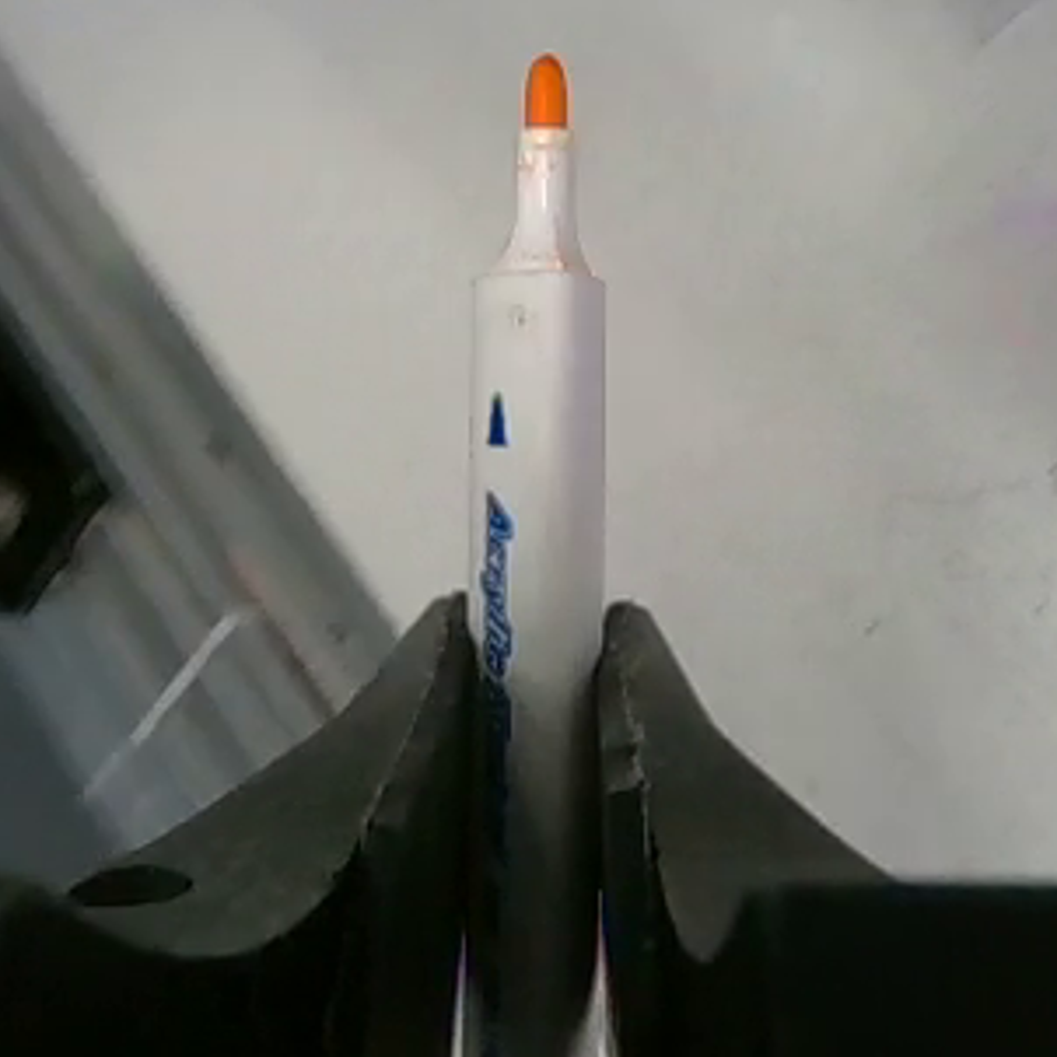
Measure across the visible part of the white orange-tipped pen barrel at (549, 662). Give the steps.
Real size: about 1.1 cm
Endpoints: (482, 662), (594, 663)
Size in the image = sqrt((594 - 482)^2 + (663 - 662)^2) = 112 px
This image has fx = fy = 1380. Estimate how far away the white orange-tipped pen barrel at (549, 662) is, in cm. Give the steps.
Depth = focal length * real size / size in the image = 1380 * 1.1 / 112 = 13.6 cm
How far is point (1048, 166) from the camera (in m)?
0.273
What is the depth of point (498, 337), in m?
0.131
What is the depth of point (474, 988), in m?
0.128
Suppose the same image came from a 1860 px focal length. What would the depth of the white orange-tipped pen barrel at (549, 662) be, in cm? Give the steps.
Depth = focal length * real size / size in the image = 1860 * 1.1 / 112 = 18.3 cm
